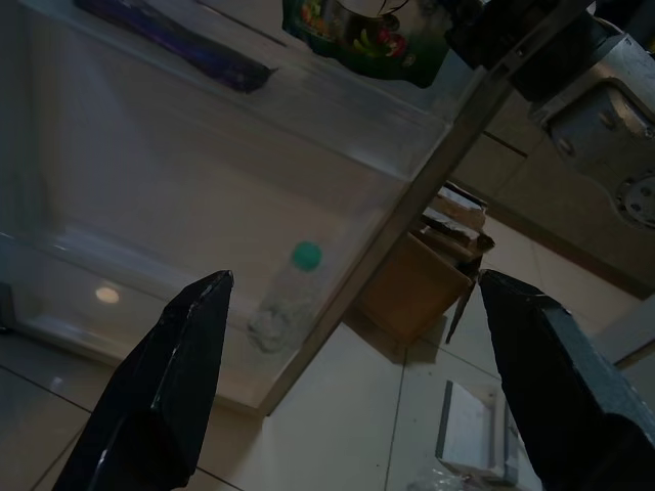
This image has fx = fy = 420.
Between pixel (465, 268) and pixel (54, 183), the one that lies farther from the camera is pixel (465, 268).
The z-distance from the camera to pixel (66, 182) is 17.3 inches.
The camera is separated from pixel (41, 228) by 18.9 inches.
Pixel (412, 351) lies at roughly 41.0 inches from the camera.
The distance of pixel (228, 284) from pixel (465, 268) is about 38.6 inches.
The distance between the camera and pixel (228, 284) comes out to 4.2 inches.
Pixel (591, 389) lies at roughly 2.6 inches from the camera.
The straight-line distance between pixel (54, 183) and pixel (412, 351) is 33.4 inches.
